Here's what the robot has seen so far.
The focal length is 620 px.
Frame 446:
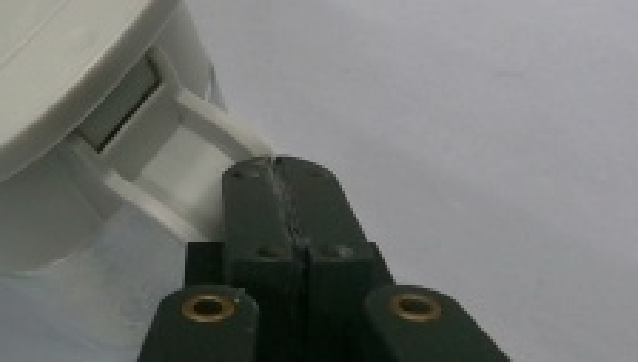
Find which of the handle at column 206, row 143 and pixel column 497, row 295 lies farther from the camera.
Pixel column 497, row 295, by depth.
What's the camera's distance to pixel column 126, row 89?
0.096 metres.
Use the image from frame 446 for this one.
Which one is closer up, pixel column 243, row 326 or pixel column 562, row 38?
Pixel column 243, row 326 is nearer the lens.
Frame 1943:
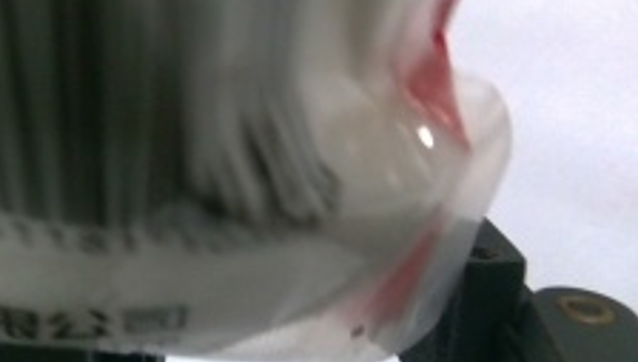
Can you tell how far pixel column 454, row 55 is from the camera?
About 0.231 metres from the camera.
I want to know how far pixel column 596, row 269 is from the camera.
Maybe 0.167 metres.
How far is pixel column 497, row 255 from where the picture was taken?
Roughly 0.079 metres from the viewpoint.
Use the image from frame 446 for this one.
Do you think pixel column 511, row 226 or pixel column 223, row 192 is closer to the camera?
Pixel column 223, row 192.
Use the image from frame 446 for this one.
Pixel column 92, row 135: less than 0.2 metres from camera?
Yes.
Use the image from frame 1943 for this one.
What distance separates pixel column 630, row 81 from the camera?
Estimated at 0.205 metres.
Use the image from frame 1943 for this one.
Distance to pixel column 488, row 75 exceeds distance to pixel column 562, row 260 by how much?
About 0.050 metres.
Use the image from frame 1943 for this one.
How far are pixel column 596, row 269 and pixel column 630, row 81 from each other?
Best guess: 0.070 metres.
